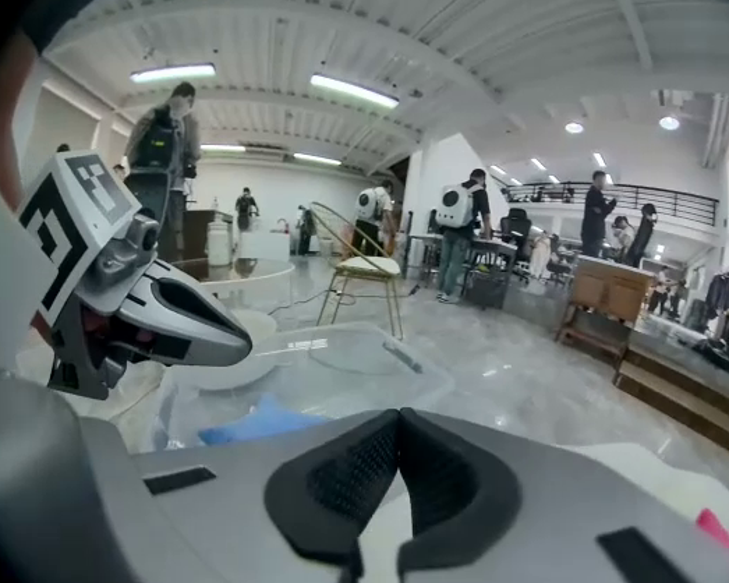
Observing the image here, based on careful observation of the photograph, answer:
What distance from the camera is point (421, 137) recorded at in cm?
354.9

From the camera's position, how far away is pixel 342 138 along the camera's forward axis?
430.2 cm

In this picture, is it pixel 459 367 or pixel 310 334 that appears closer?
pixel 310 334

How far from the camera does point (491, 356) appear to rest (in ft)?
3.76

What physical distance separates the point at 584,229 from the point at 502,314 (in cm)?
162.5

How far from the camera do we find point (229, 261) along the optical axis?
82.2 cm

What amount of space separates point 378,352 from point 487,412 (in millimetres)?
531

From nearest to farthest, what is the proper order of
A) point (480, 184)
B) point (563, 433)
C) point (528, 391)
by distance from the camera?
point (563, 433), point (528, 391), point (480, 184)

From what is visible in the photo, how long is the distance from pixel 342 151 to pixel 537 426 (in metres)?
6.05

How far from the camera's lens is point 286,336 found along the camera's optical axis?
2.171 feet

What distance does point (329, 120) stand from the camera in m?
3.55

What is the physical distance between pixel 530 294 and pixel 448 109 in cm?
313.8

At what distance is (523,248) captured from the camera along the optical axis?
2.67m

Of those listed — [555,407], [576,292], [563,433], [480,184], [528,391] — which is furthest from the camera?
[480,184]

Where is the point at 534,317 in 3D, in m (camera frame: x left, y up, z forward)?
(-1.856, -0.273, 1.823)

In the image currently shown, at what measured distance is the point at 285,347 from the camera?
66.3 cm

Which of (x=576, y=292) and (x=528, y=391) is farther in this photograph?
(x=576, y=292)

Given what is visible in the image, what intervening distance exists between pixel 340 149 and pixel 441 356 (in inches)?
215.83

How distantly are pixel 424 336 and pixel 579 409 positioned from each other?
1.03m

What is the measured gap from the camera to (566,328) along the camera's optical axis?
1327 mm

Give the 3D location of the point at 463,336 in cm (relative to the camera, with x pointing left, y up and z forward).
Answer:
(-73.2, -33.9, 141.9)

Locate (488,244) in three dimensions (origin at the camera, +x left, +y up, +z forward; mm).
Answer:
(-1354, 539, 2032)

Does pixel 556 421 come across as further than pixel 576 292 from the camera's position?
No
